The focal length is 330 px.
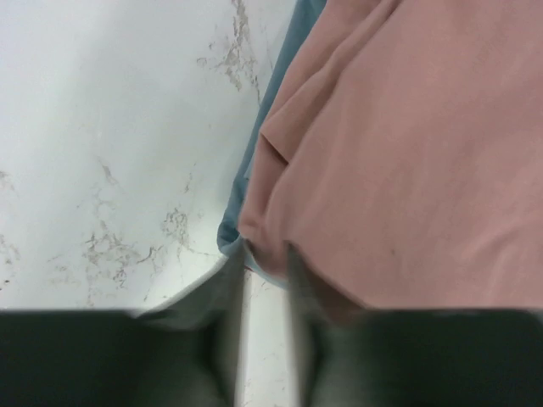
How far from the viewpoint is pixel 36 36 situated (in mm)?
172

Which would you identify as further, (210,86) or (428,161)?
(210,86)

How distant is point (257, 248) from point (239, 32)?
14.8cm

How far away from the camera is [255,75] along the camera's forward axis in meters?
0.228

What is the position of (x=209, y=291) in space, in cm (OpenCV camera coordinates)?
(-1.7, 2.4, 9.1)

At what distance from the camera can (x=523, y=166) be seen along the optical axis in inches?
7.33

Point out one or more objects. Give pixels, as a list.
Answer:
- blue shirt (232,212)

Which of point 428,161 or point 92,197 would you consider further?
point 92,197

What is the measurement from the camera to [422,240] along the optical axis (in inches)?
7.27

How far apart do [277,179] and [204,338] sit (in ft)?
0.384

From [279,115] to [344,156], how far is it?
0.041 meters

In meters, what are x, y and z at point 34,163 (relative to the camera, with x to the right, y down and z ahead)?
(-0.132, -0.023, 0.184)

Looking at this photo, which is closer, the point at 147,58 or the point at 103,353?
the point at 103,353

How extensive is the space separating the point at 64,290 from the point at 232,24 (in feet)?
0.655

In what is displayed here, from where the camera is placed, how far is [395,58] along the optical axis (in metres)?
0.165

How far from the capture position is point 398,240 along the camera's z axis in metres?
0.181

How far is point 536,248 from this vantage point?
0.652 feet

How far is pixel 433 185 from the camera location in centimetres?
18.0
